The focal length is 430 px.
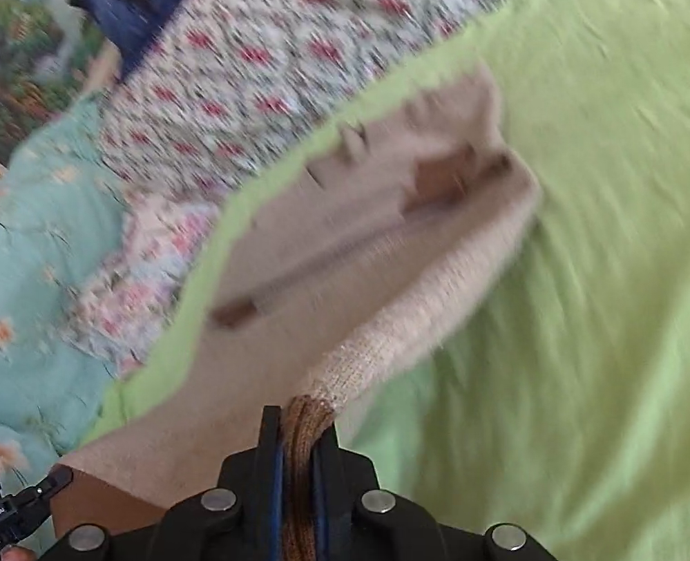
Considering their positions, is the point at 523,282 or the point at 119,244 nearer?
the point at 523,282

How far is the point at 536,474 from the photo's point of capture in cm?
16.0

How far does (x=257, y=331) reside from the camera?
0.455 metres

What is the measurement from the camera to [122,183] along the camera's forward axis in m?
0.906

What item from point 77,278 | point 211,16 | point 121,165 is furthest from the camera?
point 121,165

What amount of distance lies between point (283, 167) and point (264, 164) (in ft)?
0.362

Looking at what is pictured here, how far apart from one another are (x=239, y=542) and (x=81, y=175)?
39.28 inches

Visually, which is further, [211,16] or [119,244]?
[119,244]

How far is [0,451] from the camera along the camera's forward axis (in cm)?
48.1

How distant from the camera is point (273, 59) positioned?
63.8cm

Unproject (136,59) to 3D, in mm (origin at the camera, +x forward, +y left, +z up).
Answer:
(699, 404, 457)

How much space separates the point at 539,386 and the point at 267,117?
0.673 metres

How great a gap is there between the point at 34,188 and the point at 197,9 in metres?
0.524

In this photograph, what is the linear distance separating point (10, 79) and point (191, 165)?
0.880 metres

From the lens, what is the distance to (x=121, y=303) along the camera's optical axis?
77.6 centimetres

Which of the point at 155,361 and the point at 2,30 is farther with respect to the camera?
the point at 2,30

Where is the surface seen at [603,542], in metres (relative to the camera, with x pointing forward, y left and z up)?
(0.118, -0.104, -0.096)

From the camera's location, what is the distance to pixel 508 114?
37.8 cm

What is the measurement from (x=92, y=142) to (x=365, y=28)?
73.7 cm

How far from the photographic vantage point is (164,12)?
612 millimetres

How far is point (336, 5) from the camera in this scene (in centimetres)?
56.3

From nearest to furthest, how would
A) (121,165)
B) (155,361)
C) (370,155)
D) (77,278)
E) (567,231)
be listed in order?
(567,231) → (370,155) → (155,361) → (77,278) → (121,165)

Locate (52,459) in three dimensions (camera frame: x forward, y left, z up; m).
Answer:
(0.550, 0.494, -0.303)
